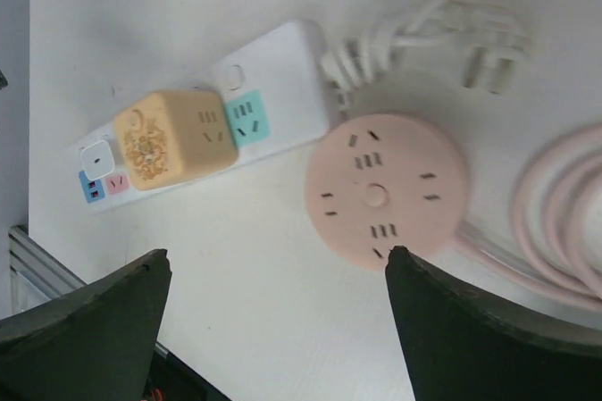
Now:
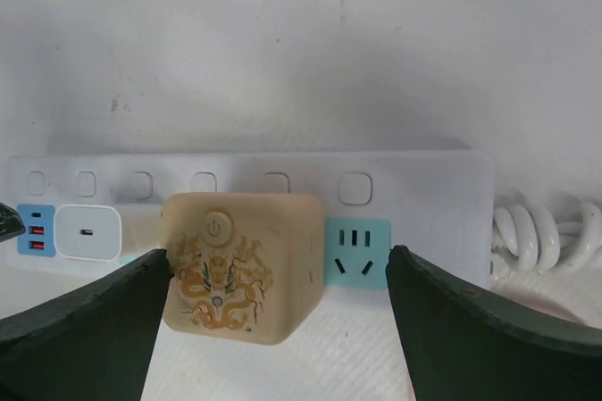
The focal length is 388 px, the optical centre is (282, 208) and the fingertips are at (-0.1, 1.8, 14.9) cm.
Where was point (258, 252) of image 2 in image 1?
[156, 124]
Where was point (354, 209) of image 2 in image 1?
[237, 91]
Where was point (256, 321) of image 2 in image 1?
[167, 163]
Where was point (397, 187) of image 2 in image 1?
[254, 65]
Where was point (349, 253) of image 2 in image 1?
[243, 121]
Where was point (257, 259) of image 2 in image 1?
[156, 128]
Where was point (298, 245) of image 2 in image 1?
[180, 114]
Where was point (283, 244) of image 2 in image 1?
[164, 113]
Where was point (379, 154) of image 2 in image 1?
[240, 49]
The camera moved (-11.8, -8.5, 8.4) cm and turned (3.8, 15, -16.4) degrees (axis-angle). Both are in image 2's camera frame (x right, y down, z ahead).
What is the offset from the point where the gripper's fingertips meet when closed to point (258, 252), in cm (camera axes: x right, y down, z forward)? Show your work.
Same point in image 1: (156, 124)
Lens distortion: small
Without the rotation = (156, 124) rotated by (-3.8, -15, 16.4) degrees = (65, 91)
Disparity in x = 65 - 258 = -193 px
Pixels from centre = 65 - 282 = -217 px
Depth = (focal length * move right - pixels from centre * move ahead) / disparity = (388 * (-11.8) - (-217) * 8.4) / (-193) = (-4578.4 - (-1822.8)) / (-193) = -2755.6 / (-193) = 14.3 cm
Right of the camera = (x - centre x) * depth / focal length = (258 - 282) * 14.3 / 388 = -0.9 cm
Down from the camera = (y - centre y) * depth / focal length = (252 - 208) * 14.3 / 388 = 1.6 cm
From the fingertips = (right, down, depth) - fingertips = (-0.9, 1.6, 14.3) - (-0.1, 1.8, 14.9) = (-0.8, -0.2, -0.6) cm
Would closing now pinch that exact spot? yes
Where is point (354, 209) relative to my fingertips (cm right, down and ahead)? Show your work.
Same point in image 1: (237, 91)
Lens distortion: small
Without the rotation = (237, 91) rotated by (-3.8, -15, 16.4) degrees = (165, 90)
Disparity in x = 165 - 354 = -189 px
Pixels from centre = 165 - 282 = -117 px
Depth = (focal length * move right - pixels from centre * move ahead) / disparity = (388 * (-11.8) - (-117) * 8.4) / (-189) = (-4578.4 - (-982.8)) / (-189) = -3595.6 / (-189) = 19.0 cm
Right of the camera = (x - centre x) * depth / focal length = (354 - 282) * 19.0 / 388 = 3.5 cm
Down from the camera = (y - centre y) * depth / focal length = (209 - 208) * 19.0 / 388 = 0.0 cm
From the fingertips = (right, down, depth) - fingertips = (3.5, 0.0, 19.0) - (-0.1, 1.8, 14.9) = (3.6, -1.8, 4.1) cm
Would closing now pinch that exact spot? no
